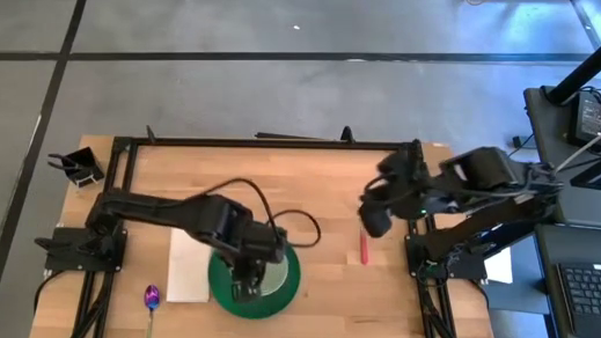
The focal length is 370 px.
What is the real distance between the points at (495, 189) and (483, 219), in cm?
31.6
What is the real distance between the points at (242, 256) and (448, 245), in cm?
52.8
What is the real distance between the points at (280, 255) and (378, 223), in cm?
17.4
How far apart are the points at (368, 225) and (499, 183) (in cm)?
20.3
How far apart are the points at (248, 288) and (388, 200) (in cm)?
30.3
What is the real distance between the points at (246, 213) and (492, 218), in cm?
52.8
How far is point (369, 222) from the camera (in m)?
0.628
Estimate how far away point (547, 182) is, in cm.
58.9
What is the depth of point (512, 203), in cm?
71.0
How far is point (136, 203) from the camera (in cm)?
62.1
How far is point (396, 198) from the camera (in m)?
0.556
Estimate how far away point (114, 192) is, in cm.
63.8
